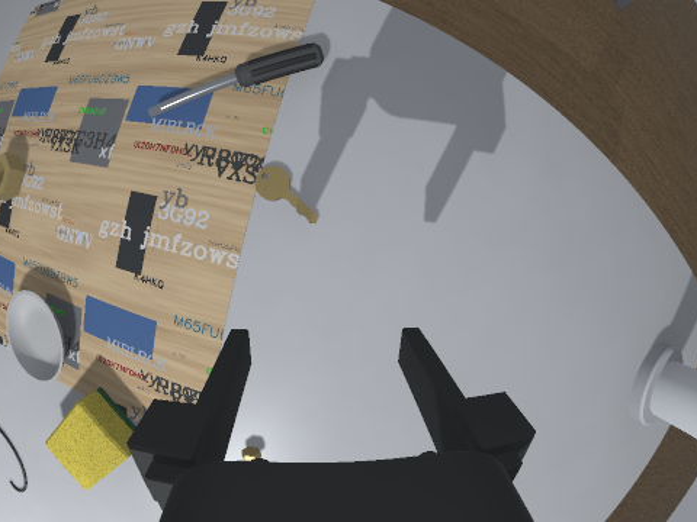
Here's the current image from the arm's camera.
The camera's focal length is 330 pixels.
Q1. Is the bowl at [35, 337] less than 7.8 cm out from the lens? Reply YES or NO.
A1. NO

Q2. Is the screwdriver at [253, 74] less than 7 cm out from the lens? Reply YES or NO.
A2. NO

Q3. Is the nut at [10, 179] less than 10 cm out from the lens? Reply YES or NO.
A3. NO

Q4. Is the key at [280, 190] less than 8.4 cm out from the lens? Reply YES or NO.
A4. NO

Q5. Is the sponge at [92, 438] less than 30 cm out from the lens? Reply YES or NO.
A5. YES

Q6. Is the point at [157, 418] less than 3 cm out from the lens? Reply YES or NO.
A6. NO

